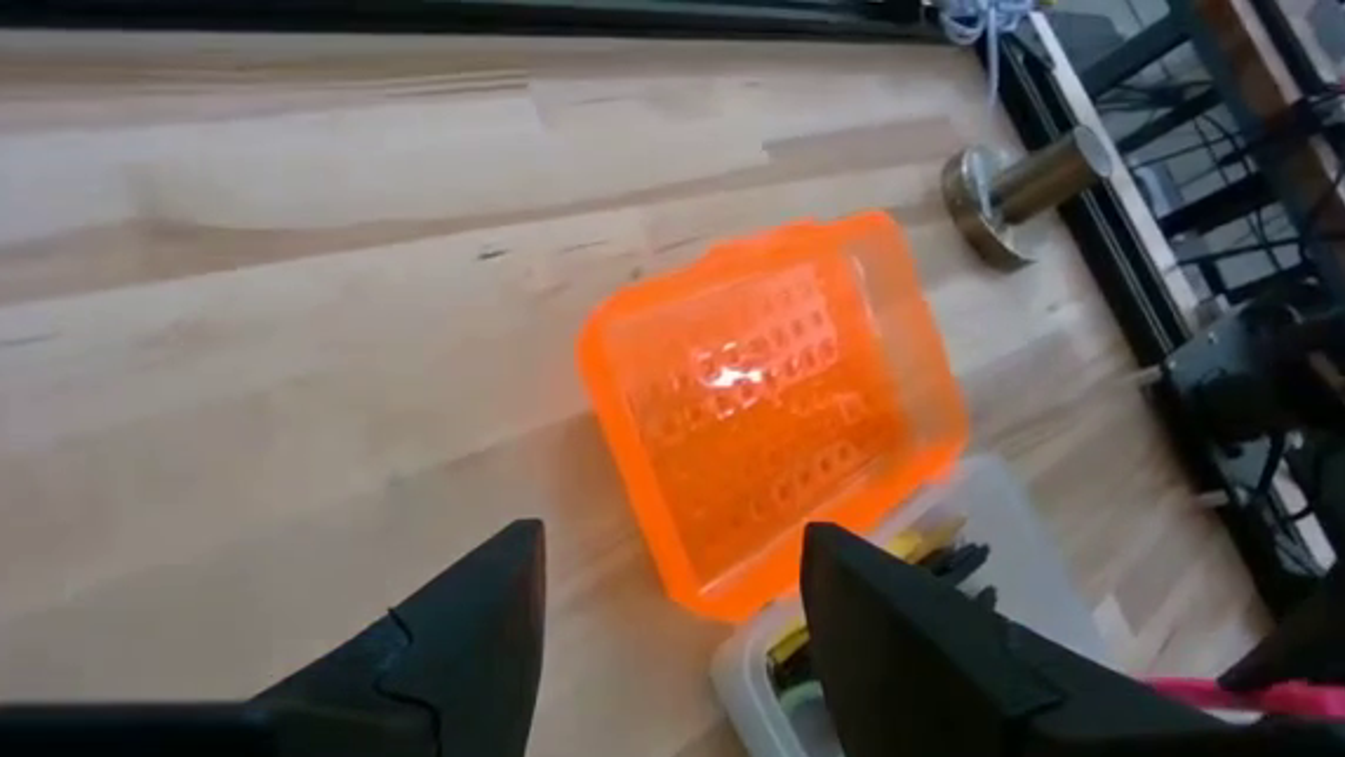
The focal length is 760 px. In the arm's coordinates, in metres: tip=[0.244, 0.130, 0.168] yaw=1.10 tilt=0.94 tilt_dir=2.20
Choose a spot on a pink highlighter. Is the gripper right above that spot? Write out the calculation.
Pink highlighter: pixel (1294, 697)
Going straight down, the gripper lands at: (366, 691)
Offset right in the picture ≈ 0.231 m
Offset up in the picture ≈ -0.004 m
Picture right, in the arm's axes = (cos(yaw), sin(yaw)) = (cos(1.10), sin(1.10)) = (0.454, 0.891)
Picture up, in the arm's axes = (-sin(yaw), cos(yaw)) = (-0.891, 0.454)
Move = offset right · picture right + offset up · picture up = 0.231 · (0.454, 0.891) + (-0.004) · (-0.891, 0.454) = (0.108, 0.204) m
New position = tip + move = (0.244, 0.130) + (0.108, 0.204) = (0.352, 0.334) m
Length of the move = √(0.108² + 0.204²) = 0.231 m
Lined up (within 0.02 m)? 0.231 ≥ 0.02, so no
